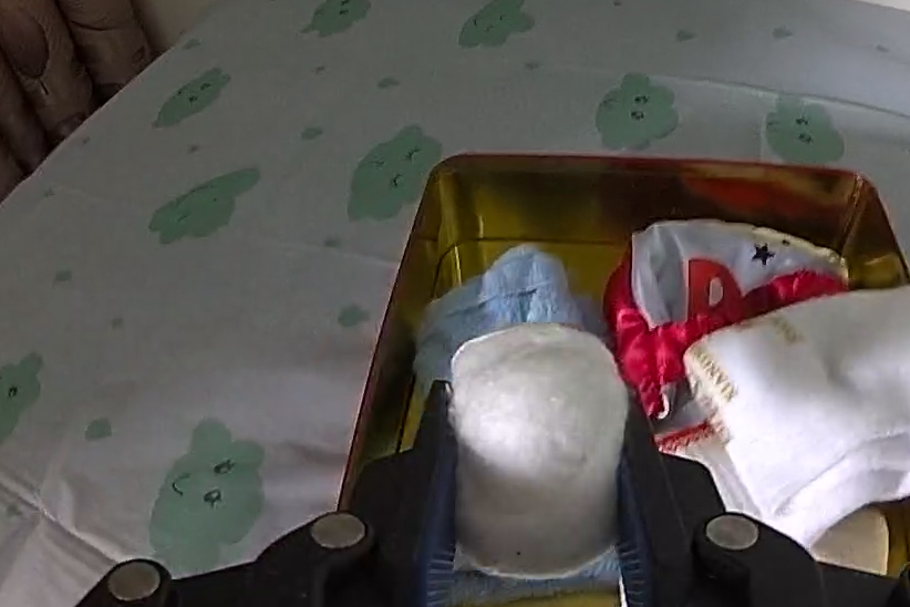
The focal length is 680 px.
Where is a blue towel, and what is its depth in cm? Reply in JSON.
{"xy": [521, 286], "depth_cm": 22.7}
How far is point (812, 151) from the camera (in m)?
0.333
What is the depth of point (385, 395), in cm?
19.8
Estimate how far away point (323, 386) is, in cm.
24.9
